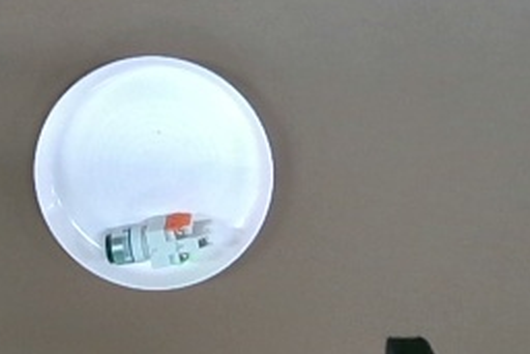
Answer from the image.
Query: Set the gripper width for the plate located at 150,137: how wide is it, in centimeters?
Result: 18.4
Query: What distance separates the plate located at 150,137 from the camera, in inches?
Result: 24.9
